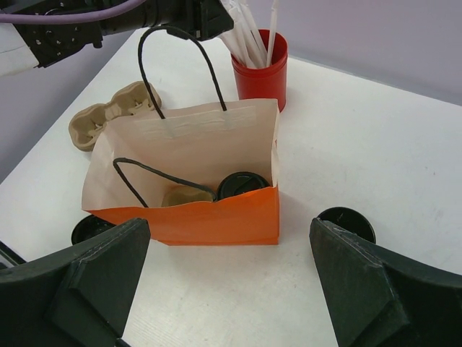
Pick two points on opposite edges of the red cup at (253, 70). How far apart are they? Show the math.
Actual span ~ 9.9 cm
Edges: (234, 70), (286, 72)
Span in the image = sqrt((286 - 234)**2 + (72 - 70)**2) = 52 px
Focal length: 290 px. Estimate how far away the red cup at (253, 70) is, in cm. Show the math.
Distance from the camera = focal length * actual span / span in the image = 290 * 9.9 / 52 = 55.2 cm
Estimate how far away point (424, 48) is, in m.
0.546
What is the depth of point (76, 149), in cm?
68.2
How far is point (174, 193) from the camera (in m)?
0.540
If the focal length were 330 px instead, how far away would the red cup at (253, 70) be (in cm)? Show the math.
Distance from the camera = focal length * actual span / span in the image = 330 * 9.9 / 52 = 62.8 cm
